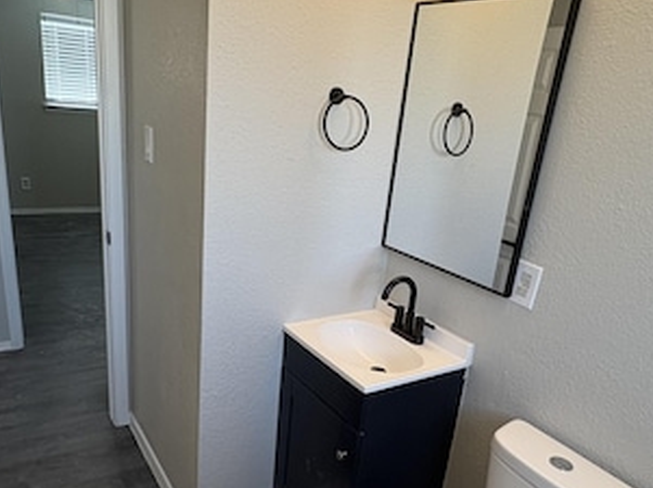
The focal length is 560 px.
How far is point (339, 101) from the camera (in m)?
1.689
